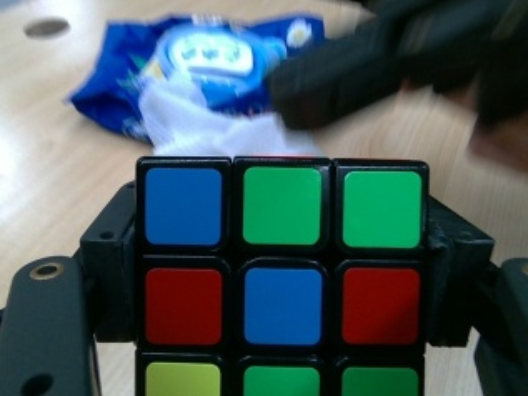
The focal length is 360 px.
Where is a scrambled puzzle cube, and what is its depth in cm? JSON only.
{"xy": [280, 252], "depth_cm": 7.0}
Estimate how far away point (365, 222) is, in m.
0.07
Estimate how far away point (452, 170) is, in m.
0.26
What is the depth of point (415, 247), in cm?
7.0
